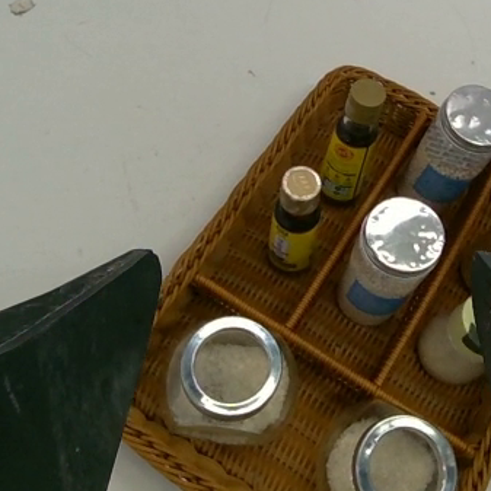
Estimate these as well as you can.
Where's the yellow-capped bottle located at 354,134 relative to the claw, left or right?
Answer:
The yellow-capped bottle located at 354,134? right.
With respect to the gripper, is the woven tray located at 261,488 located on the left or on the right?
Answer:
Easy: left.
Does the TCP fall short of the woven tray after 5 centimetres along its heading?
Answer:
nope
What's the approach distance from the fingertips to the yellow-capped bottle located at 354,134? (in centimeters) No need to be exact.
Answer:
26 centimetres forward.
